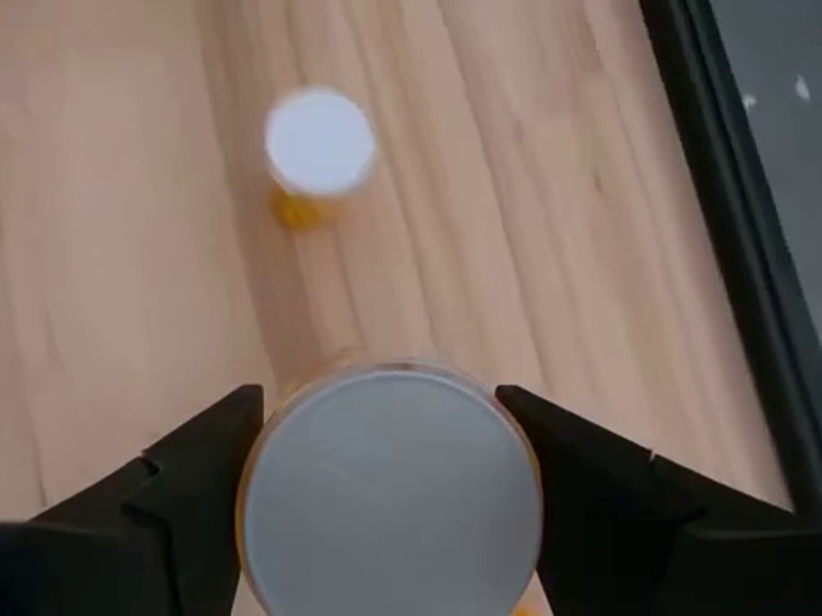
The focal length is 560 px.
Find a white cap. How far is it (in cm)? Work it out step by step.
Location: (321, 139)
Opposite edges: (266, 142), (375, 142)
Size in pixels = 375 - 266 = 109 px
Physical size ≈ 4.6 cm
Distance from the camera = focal length * physical size / size in pixels = 560 * 4.6 / 109 = 23.6 cm
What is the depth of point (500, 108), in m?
0.325
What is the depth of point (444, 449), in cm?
7.9
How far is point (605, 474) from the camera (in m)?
0.070
